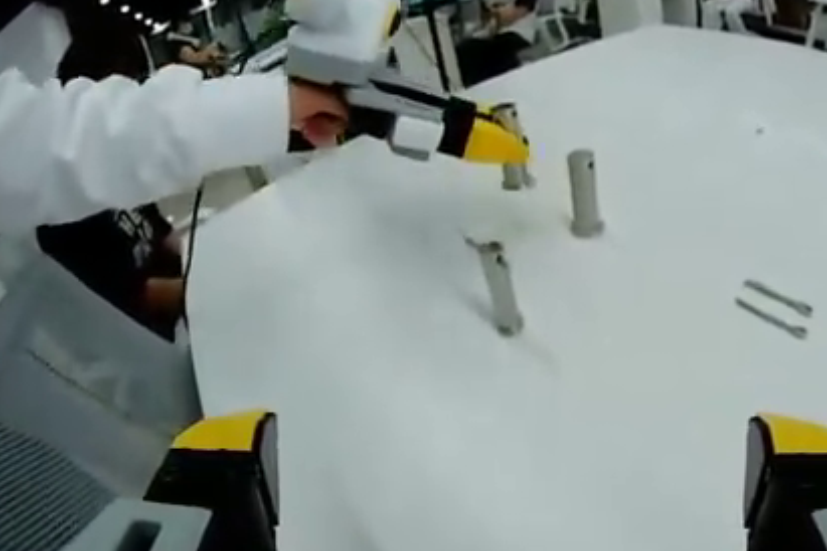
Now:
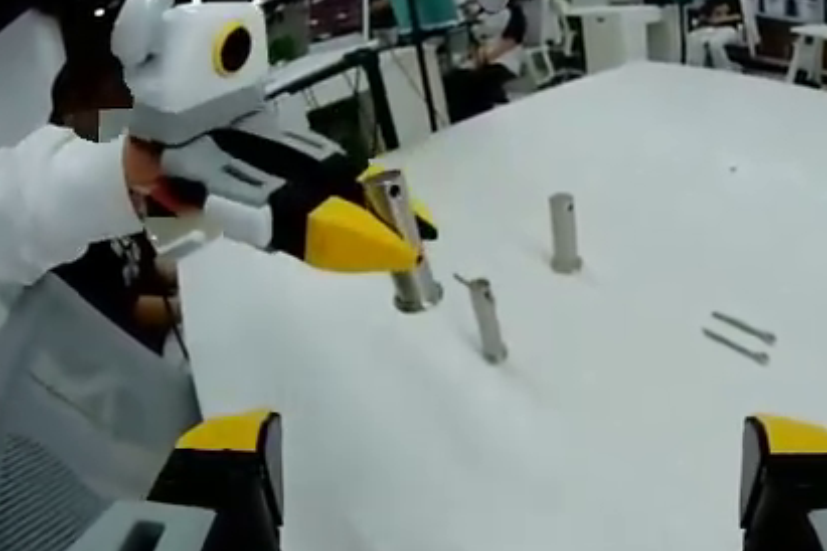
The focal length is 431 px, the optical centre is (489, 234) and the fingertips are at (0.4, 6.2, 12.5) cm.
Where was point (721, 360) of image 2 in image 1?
[753, 333]
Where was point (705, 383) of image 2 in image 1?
[733, 357]
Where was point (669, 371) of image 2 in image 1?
[698, 343]
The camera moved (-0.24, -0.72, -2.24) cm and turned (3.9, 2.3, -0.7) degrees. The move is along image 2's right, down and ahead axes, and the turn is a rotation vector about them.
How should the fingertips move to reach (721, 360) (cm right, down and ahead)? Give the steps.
Same point in image 1: (753, 333)
Lens distortion: too large to triangulate
Depth ≈ 24.1 cm
Right of the camera ≈ 14.9 cm
Down from the camera ≈ 8.2 cm
From the fingertips = (right, down, depth) - fingertips = (14.9, 8.2, 24.1) - (0.4, 6.2, 12.5) = (14.5, 2.0, 11.6) cm
Would the fingertips close on that exact spot? no
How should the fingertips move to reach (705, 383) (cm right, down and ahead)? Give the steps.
Same point in image 1: (733, 357)
Lens distortion: too large to triangulate
Depth ≈ 23.0 cm
Right of the camera ≈ 13.2 cm
Down from the camera ≈ 9.2 cm
From the fingertips = (right, down, depth) - fingertips = (13.2, 9.2, 23.0) - (0.4, 6.2, 12.5) = (12.8, 3.0, 10.5) cm
Would the fingertips close on that exact spot? no
